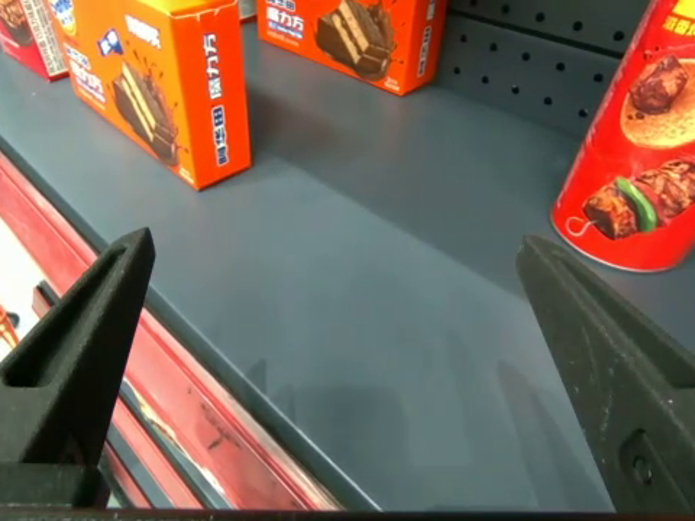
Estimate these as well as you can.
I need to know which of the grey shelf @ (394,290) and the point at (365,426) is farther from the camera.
the grey shelf @ (394,290)
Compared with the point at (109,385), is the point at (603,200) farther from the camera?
yes
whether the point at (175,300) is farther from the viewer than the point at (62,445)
yes
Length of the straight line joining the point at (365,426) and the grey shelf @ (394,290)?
~72 millimetres
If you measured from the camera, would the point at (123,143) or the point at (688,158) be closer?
the point at (688,158)
